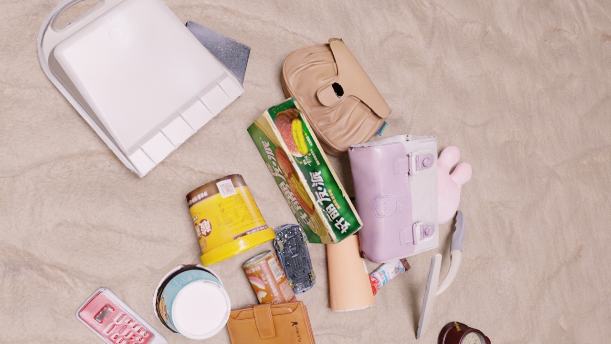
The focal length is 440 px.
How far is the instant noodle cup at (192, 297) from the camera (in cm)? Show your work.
Edge pixels: (154, 304), (230, 304)
Real span ≈ 11.2 cm
Span in pixels = 230 - 154 = 76 px
Distance from the camera = focal length × real span / span in pixels = 440 × 11.2 / 76 = 64.8 cm
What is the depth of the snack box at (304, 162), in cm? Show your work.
Edge pixels: (268, 109), (340, 241)
Real span ≈ 25.2 cm
Span in pixels = √((340 - 268)² + (241 - 109)²) = 150 px
Distance from the camera = focal length × real span / span in pixels = 440 × 25.2 / 150 = 73.9 cm
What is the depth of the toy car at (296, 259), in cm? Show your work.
Edge pixels: (284, 224), (306, 291)
Real span ≈ 12.0 cm
Span in pixels = √((306 - 284)² + (291 - 224)²) = 71 px
Distance from the camera = focal length × real span / span in pixels = 440 × 12.0 / 71 = 74.4 cm
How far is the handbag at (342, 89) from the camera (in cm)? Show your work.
Edge pixels: (301, 48), (367, 141)
Real span ≈ 20.2 cm
Span in pixels = √((367 - 301)² + (141 - 48)²) = 114 px
Distance from the camera = focal length × real span / span in pixels = 440 × 20.2 / 114 = 78.0 cm
